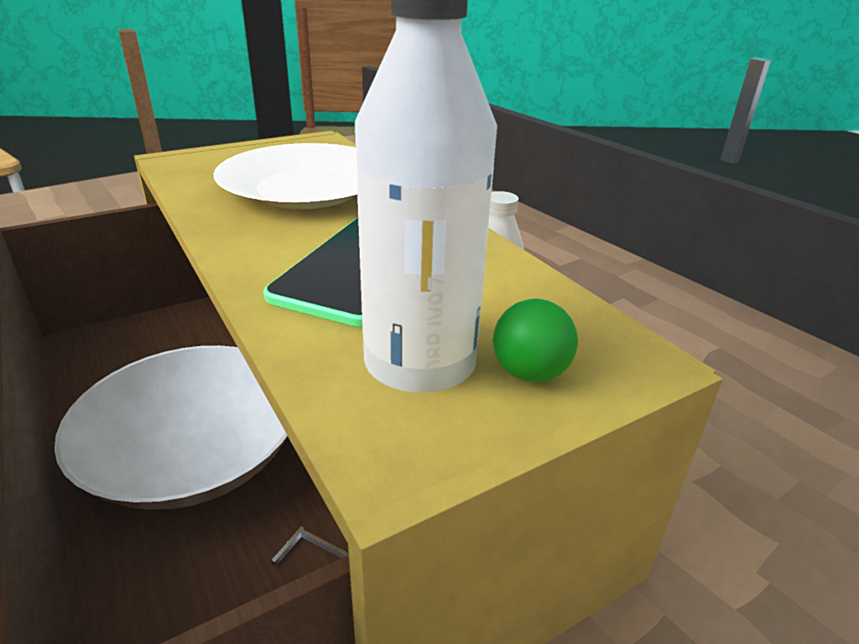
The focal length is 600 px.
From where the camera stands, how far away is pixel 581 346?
0.340m

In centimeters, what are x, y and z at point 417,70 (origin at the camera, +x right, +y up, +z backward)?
(-0.5, 9.7, -23.0)

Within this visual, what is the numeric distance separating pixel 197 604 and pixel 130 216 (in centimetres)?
38.9

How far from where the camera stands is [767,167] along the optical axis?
3.272 meters

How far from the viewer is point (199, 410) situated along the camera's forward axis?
0.509 metres

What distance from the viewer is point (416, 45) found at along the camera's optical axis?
0.753 ft

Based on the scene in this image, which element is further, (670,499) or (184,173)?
(184,173)

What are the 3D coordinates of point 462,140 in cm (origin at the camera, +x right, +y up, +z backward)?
(1.3, 7.2, -23.7)

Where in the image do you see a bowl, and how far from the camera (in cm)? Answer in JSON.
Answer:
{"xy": [169, 430], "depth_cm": 49.1}

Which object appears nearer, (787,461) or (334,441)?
(334,441)

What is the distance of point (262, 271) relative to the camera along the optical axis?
404 millimetres

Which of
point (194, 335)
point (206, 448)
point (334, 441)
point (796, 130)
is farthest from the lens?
point (796, 130)

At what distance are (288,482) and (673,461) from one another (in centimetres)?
27.5

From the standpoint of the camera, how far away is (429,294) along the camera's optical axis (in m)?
0.271

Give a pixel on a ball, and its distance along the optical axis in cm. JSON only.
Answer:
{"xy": [535, 340], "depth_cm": 28.5}

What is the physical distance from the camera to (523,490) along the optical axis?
0.870 feet

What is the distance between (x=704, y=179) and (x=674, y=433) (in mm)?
506

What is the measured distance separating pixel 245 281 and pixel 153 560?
0.195m

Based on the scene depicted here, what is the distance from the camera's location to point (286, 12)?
3457 mm
